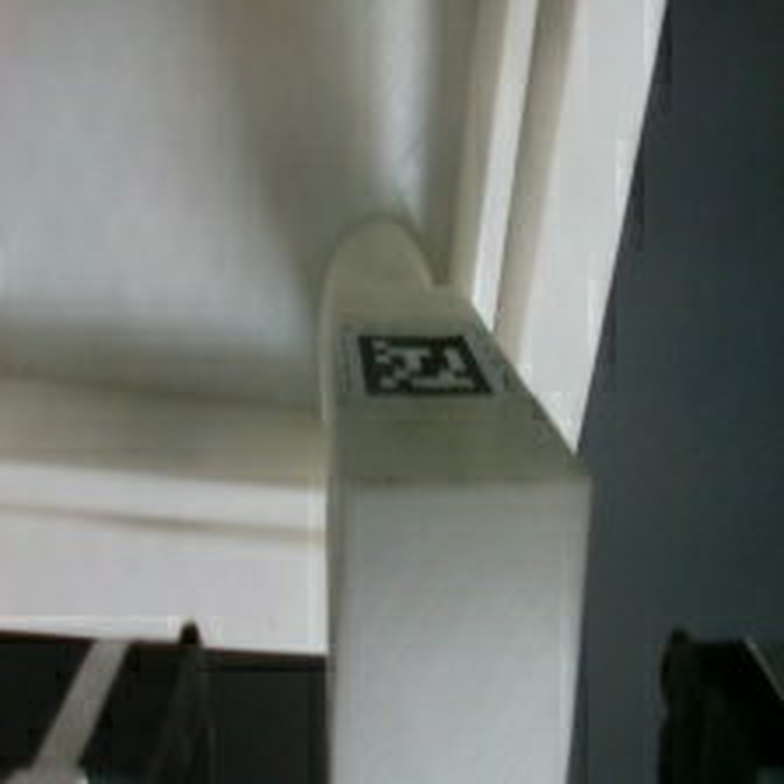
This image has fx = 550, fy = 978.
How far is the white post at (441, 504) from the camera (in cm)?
6.4
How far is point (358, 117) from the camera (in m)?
0.146
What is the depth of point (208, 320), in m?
0.151
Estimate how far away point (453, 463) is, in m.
0.062
